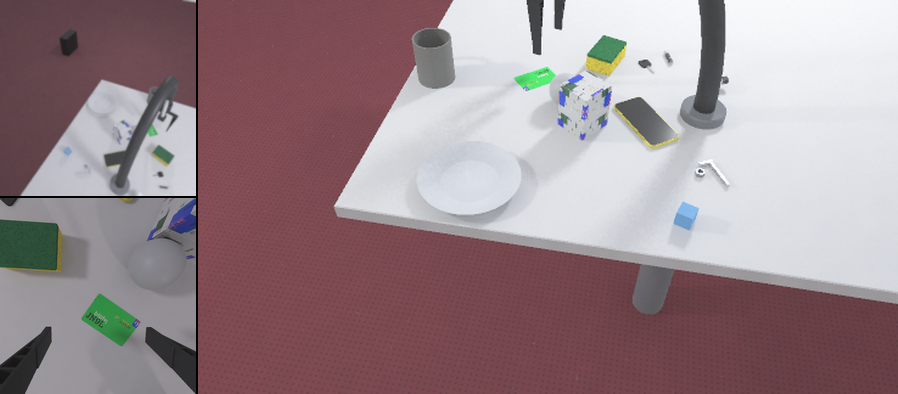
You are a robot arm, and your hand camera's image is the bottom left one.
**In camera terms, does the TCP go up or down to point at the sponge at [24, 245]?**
Shift up, then it points at the sponge at [24, 245].

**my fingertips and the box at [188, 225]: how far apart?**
Roughly 145 mm.

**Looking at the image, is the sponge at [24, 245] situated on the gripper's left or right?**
Confirmed: left.

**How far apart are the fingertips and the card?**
Looks like 84 mm.

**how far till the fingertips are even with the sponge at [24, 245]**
Looks like 43 mm.

